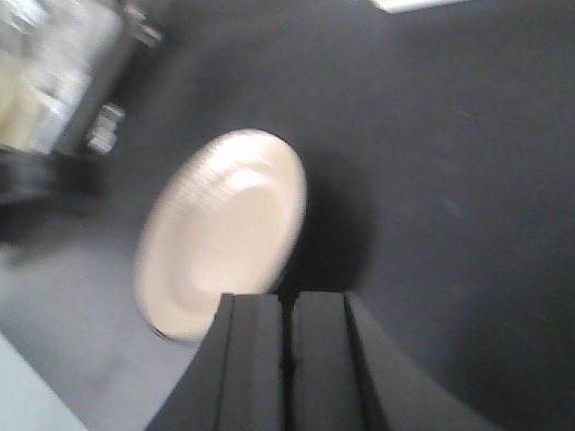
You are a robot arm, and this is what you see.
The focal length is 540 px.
Q: quick q: pixel 54,349 under 500mm from the cam?
A: no
Q: Depth order question: does pixel 411,247 come after pixel 83,235 going away from the camera?
A: no
Q: What depth would a depth sensor at the camera report for pixel 24,325? No need to be exact. Tell me briefly.
A: Roughly 754mm from the viewpoint.
Q: Find the distance between pixel 181,251 and the camera. No need to be exact. Tell me briefly.
A: Estimated at 554mm.
Q: Camera distance of pixel 39,109? No need to be exact. Tell me briefly.
A: Approximately 875mm.
